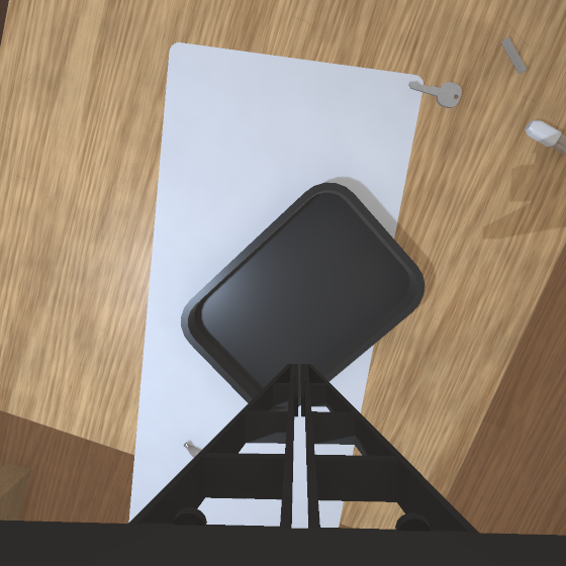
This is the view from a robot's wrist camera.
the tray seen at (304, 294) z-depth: 37.7 cm
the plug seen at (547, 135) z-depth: 33.5 cm
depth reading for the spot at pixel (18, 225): 38.2 cm
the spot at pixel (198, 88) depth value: 35.3 cm
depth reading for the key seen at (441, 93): 34.1 cm
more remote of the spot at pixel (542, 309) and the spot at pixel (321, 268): the spot at pixel (542, 309)
